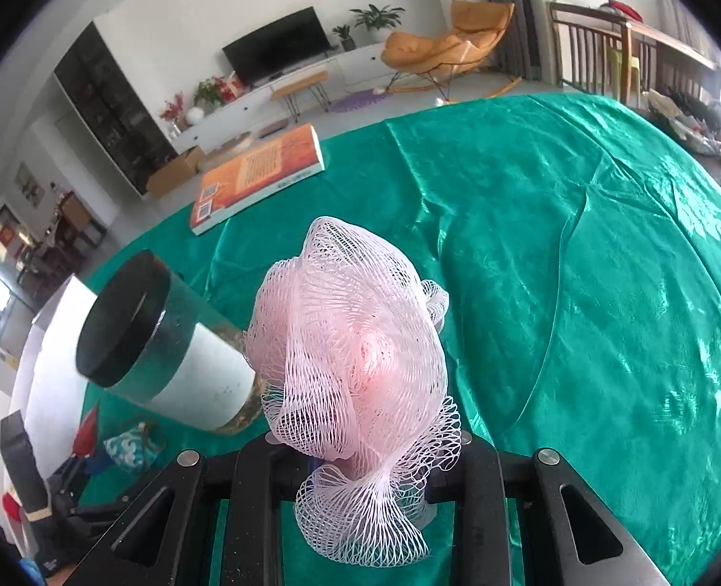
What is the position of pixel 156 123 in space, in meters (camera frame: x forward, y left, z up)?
(2.097, 2.051, 1.734)

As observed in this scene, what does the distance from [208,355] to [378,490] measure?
0.371 feet

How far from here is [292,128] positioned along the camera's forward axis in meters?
2.038

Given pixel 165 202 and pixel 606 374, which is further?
pixel 165 202

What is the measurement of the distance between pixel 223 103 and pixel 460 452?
9.982ft

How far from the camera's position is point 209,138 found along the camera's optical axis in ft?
7.562

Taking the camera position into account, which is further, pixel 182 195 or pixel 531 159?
pixel 182 195

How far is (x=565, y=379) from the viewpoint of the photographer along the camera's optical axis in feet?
0.452

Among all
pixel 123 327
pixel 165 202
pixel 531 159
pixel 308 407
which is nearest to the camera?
pixel 308 407

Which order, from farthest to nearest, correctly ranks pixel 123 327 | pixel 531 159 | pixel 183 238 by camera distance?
pixel 183 238, pixel 531 159, pixel 123 327

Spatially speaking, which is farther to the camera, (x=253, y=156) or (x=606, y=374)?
(x=253, y=156)

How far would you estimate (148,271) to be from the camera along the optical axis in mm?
120

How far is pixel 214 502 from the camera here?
0.061 metres

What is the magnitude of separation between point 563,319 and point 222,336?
0.671ft

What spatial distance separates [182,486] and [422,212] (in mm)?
253

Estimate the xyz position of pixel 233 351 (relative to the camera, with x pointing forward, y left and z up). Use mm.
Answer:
(154, 71, -32)

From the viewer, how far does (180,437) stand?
19.7 centimetres

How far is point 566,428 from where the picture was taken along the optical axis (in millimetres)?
122

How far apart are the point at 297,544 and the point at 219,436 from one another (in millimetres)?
102

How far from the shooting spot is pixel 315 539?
6.3 centimetres

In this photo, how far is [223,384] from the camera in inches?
6.01

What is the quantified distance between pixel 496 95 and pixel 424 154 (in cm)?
178.0

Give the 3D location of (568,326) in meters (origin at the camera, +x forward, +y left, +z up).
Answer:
(0.154, -0.131, -0.020)
